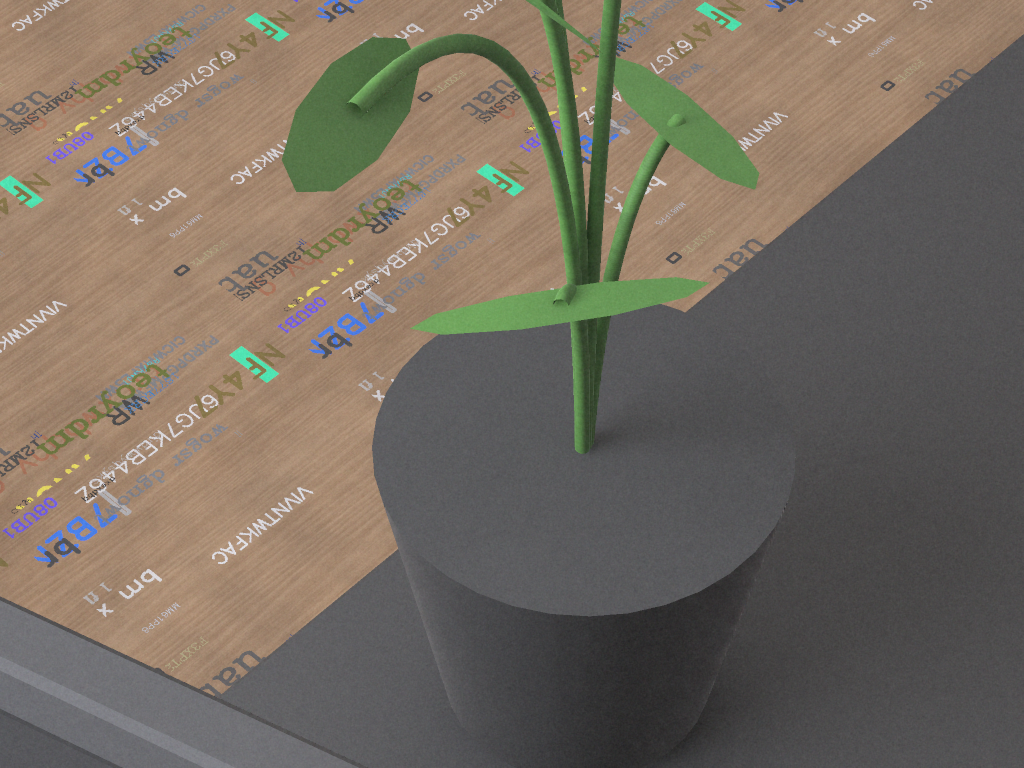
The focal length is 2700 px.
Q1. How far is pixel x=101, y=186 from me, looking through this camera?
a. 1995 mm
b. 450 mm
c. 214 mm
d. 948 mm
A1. a

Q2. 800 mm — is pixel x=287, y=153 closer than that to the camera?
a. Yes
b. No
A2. a

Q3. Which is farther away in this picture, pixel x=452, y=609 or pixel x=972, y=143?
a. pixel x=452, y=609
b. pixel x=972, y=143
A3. b

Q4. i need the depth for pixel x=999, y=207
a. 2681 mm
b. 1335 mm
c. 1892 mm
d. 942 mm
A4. d

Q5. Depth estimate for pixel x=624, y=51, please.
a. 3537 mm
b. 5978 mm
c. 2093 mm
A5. c

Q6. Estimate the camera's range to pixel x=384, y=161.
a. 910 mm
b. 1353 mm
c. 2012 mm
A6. c

